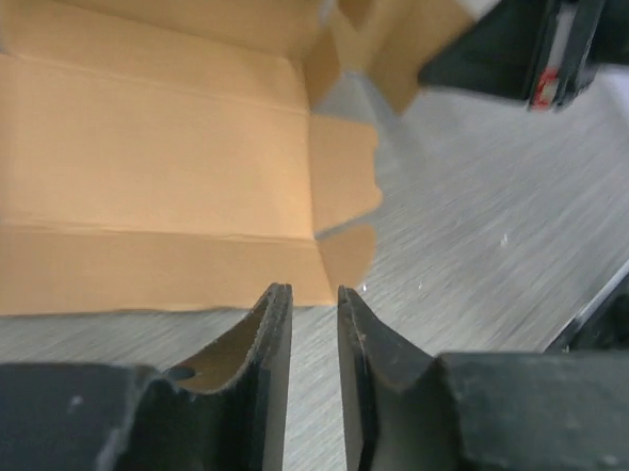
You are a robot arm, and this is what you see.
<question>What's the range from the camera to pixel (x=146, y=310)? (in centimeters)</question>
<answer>21.8 cm</answer>
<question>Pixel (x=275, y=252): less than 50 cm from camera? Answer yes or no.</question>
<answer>Yes</answer>
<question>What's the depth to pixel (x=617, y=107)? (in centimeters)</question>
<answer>53.8 cm</answer>
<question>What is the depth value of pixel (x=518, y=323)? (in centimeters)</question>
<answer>34.2 cm</answer>
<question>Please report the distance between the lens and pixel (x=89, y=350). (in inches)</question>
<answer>7.9 in</answer>
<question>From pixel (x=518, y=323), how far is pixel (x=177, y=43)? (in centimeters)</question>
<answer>33.1 cm</answer>
